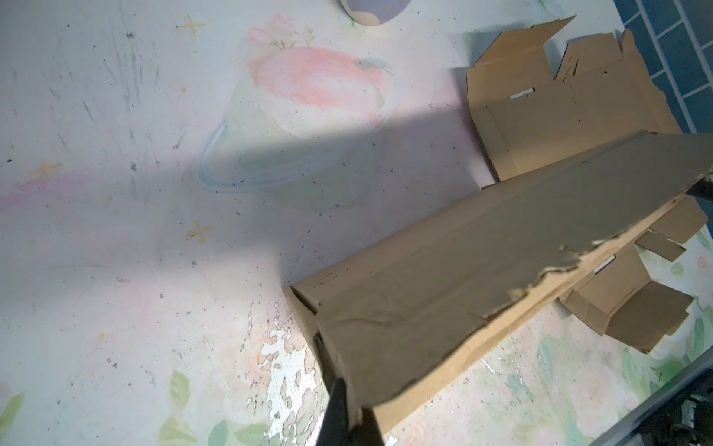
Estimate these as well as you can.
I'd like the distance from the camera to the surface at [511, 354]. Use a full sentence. The surface at [511, 354] is at a depth of 12.5 in.
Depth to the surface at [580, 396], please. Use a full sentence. The distance from the camera to the surface at [580, 396] is 13.2 in.
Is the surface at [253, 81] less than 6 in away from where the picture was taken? no
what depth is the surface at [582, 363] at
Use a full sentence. The scene depth at the surface at [582, 363] is 13.6 in.
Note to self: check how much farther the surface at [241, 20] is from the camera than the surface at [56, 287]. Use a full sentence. From the camera, the surface at [241, 20] is more distant than the surface at [56, 287] by 3.1 in.
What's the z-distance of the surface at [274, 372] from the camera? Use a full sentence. Seen from the camera, the surface at [274, 372] lies at a depth of 9.8 in.
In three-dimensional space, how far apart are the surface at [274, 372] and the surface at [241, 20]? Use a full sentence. Going straight from the surface at [274, 372] to the surface at [241, 20] covers 14.7 in.
